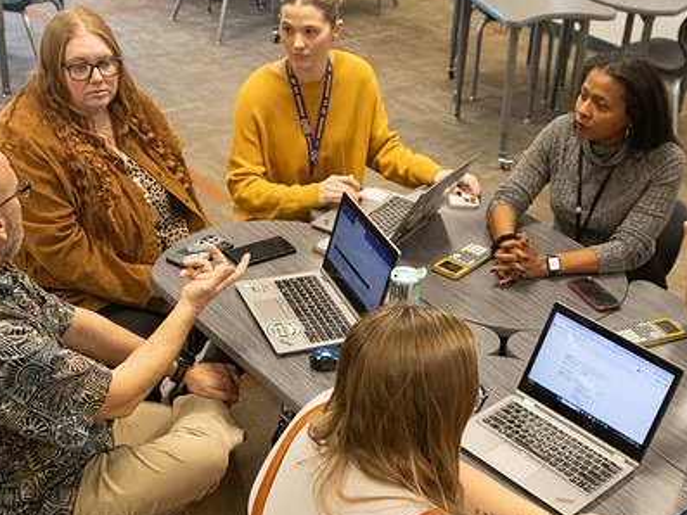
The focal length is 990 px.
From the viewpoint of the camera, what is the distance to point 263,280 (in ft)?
9.09

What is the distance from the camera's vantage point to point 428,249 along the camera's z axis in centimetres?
294

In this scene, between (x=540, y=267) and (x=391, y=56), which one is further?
(x=391, y=56)

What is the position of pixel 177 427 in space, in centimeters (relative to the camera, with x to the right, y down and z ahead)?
(-42, 44, 255)

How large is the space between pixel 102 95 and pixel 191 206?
0.45 metres

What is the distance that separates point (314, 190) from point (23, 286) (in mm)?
1063

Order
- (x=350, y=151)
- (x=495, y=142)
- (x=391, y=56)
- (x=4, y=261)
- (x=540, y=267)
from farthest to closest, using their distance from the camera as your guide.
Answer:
(x=391, y=56), (x=495, y=142), (x=350, y=151), (x=540, y=267), (x=4, y=261)

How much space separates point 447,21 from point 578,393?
5797mm

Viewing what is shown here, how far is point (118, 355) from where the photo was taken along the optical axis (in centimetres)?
271

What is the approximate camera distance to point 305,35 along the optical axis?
3160mm

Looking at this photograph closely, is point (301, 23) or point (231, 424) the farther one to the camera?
point (301, 23)

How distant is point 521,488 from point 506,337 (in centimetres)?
62

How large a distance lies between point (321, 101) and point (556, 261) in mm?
1006

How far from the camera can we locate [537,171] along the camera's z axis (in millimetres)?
3224

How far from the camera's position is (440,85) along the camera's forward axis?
21.1 feet

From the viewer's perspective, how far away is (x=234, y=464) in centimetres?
275

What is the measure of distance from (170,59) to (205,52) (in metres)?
0.27

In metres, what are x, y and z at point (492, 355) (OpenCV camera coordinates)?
(0.38, 0.25, 2.50)

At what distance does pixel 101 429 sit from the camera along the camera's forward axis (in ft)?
7.86

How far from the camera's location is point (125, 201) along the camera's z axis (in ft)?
9.89

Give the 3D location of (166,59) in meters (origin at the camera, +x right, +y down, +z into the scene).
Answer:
(-1.17, -1.31, 6.63)

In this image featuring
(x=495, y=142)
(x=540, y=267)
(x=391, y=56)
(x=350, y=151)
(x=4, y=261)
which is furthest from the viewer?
(x=391, y=56)

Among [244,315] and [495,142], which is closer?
[244,315]
